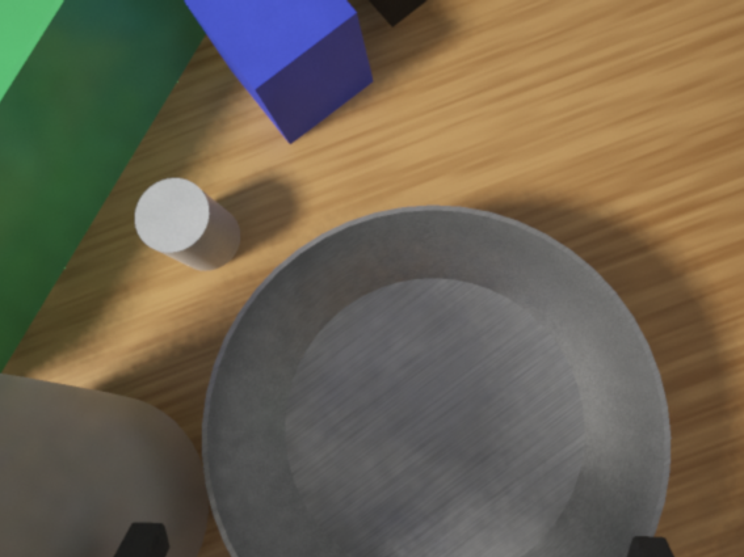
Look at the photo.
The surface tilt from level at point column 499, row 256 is 60°.
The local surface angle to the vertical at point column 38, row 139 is 0°.
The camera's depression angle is 76°.
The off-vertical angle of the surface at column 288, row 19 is 90°.
